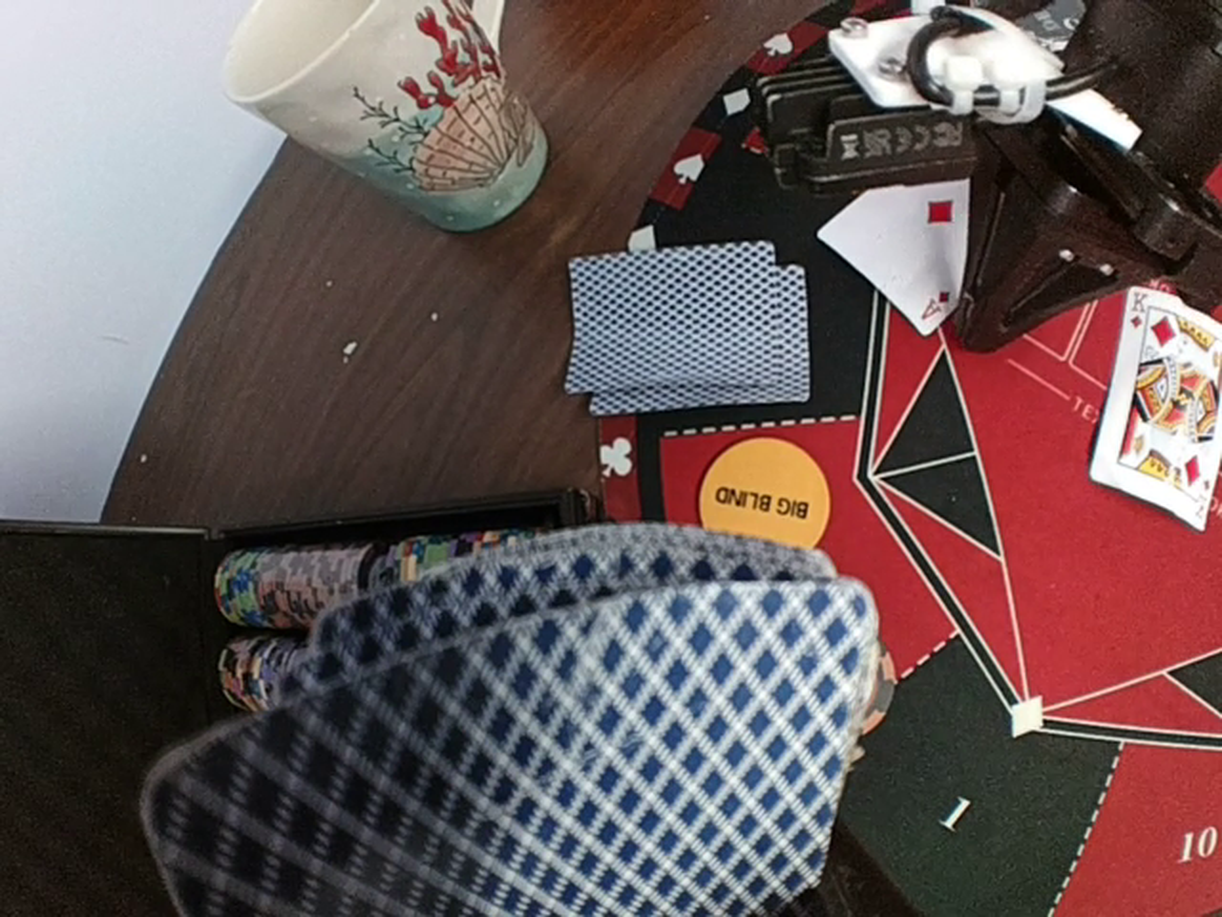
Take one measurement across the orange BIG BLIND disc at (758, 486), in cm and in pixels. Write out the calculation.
True span ≈ 4.7 cm
Edge pixels: (706, 475), (829, 501)
Span in pixels = √((829 − 706)² + (501 − 475)²) = 126 px
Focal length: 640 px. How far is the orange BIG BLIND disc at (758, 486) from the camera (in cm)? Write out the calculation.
Distance = focal length × true span ÷ span in pixels = 640 × 4.7 ÷ 126 = 23.9 cm
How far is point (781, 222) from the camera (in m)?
0.24
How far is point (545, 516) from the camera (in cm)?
23.2
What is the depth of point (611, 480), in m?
0.26
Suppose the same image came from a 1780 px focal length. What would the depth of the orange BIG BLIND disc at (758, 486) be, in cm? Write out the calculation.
Distance = focal length × true span ÷ span in pixels = 1780 × 4.7 ÷ 126 = 66.4 cm
